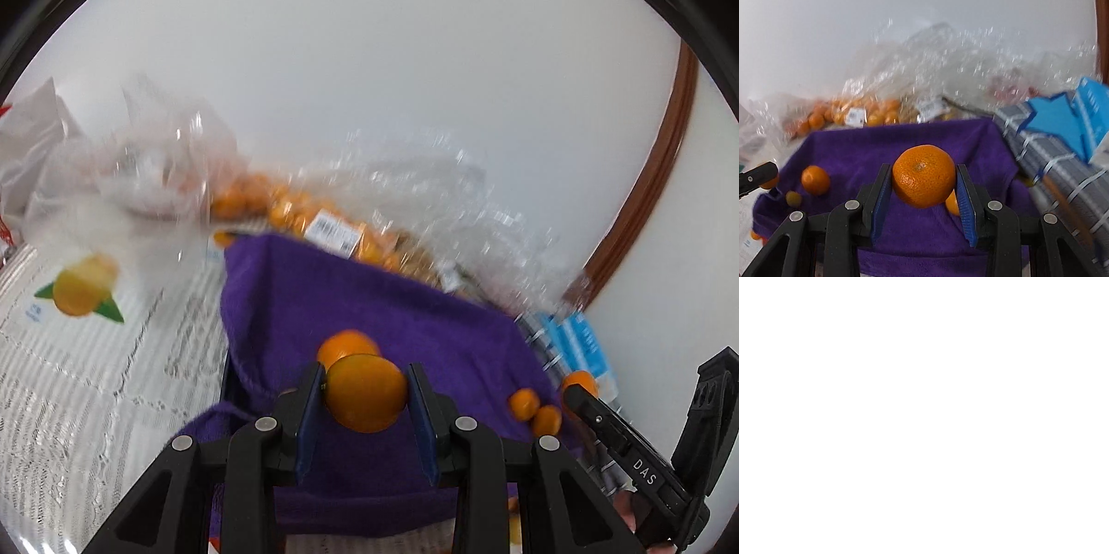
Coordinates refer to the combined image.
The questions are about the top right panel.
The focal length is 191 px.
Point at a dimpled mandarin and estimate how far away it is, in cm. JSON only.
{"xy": [924, 175], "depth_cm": 10.0}
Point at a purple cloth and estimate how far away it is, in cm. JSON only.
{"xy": [878, 147], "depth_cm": 30.2}
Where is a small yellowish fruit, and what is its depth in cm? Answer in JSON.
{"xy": [794, 198], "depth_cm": 20.4}
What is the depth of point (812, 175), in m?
0.217
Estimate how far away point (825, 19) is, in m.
0.374
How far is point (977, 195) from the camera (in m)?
0.086
